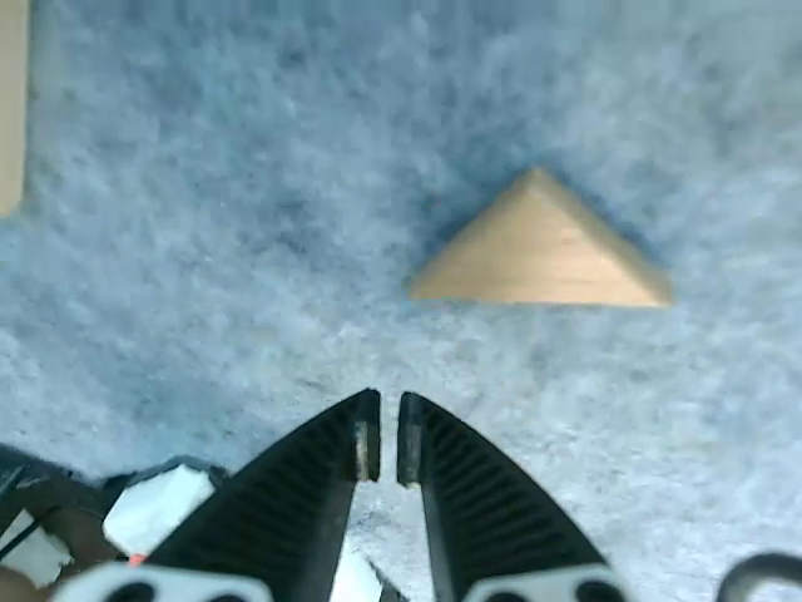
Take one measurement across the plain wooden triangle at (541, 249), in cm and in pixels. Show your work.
Real span ≈ 2.4 cm
Edge pixels: (540, 303), (544, 171)
Apparent span = sqrt((544 - 540)^2 + (303 - 171)^2) = 132 px
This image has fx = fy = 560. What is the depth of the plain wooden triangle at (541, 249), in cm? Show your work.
Distance from the camera = focal length * real span / apparent span = 560 * 2.4 / 132 = 10.2 cm
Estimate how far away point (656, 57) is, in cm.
8.0
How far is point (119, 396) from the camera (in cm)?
17.5
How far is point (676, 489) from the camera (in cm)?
14.4
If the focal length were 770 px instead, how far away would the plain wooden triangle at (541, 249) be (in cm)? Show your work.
Distance from the camera = focal length * real span / apparent span = 770 * 2.4 / 132 = 14.0 cm
